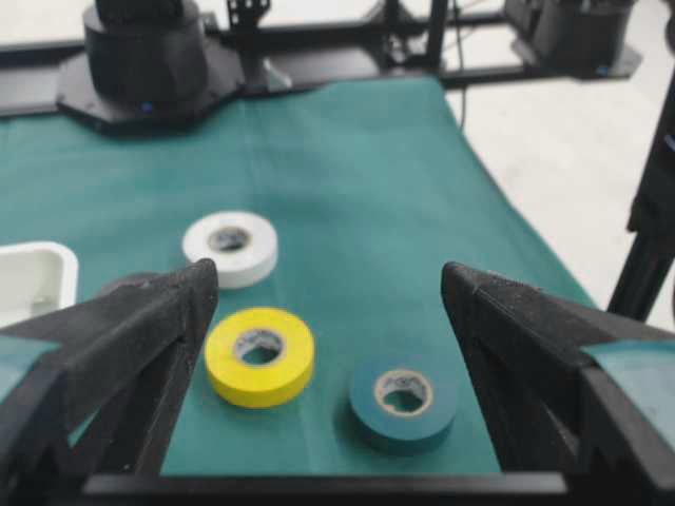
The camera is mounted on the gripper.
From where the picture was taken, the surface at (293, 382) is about 44.9 centimetres away.
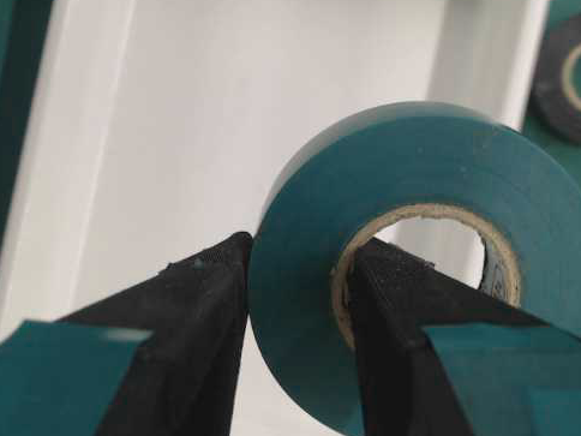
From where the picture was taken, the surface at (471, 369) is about 9.0 centimetres away.
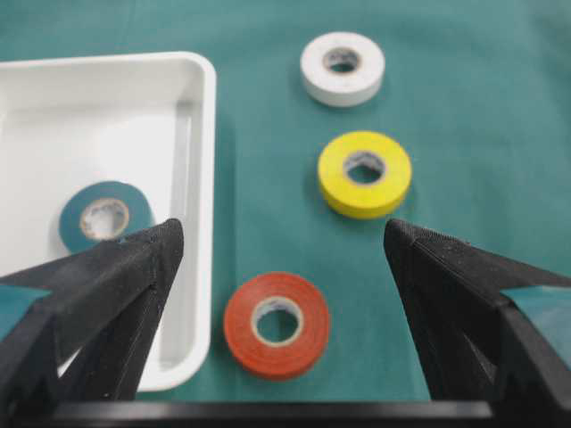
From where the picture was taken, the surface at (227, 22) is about 58.3 centimetres away.
